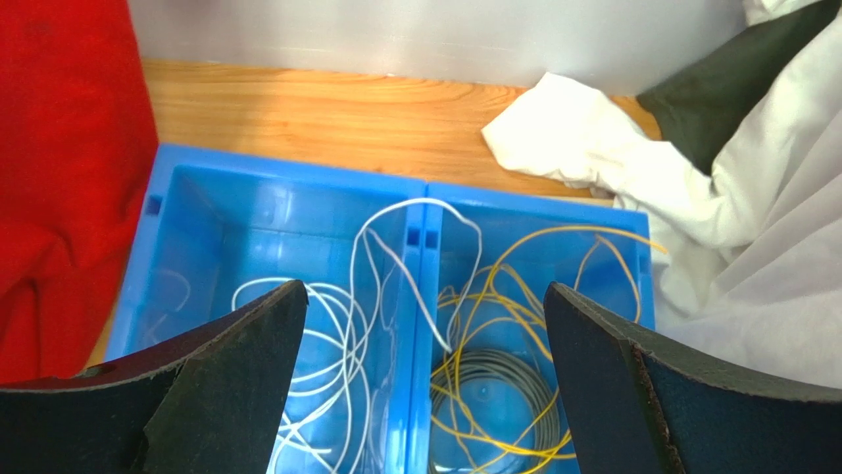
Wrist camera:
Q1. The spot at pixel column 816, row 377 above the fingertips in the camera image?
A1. No.

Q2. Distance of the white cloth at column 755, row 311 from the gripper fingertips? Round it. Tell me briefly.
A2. The white cloth at column 755, row 311 lies roughly 16 cm from the fingertips.

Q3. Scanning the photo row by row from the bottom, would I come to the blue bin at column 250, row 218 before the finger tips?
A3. No.

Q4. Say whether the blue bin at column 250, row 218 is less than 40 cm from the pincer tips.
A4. Yes

